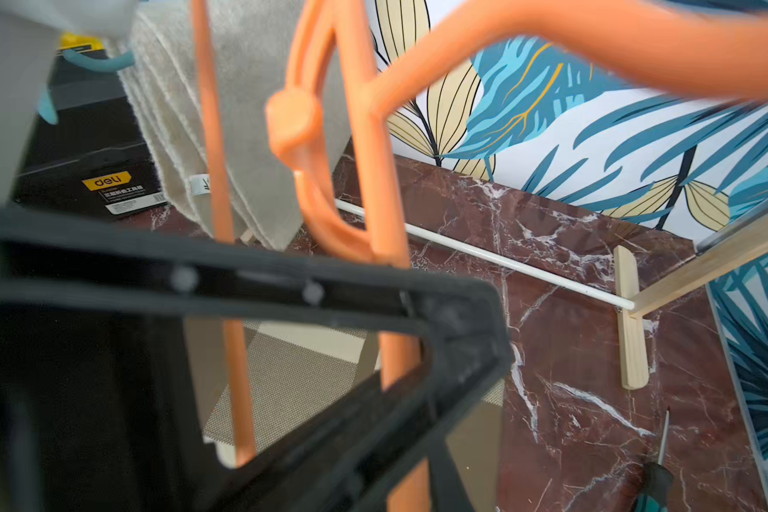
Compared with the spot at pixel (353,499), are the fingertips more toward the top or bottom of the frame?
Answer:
top
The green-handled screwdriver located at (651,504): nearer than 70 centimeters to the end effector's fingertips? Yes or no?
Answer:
yes
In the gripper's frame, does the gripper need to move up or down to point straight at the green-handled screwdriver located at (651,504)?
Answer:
down
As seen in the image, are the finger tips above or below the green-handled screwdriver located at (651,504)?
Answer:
above
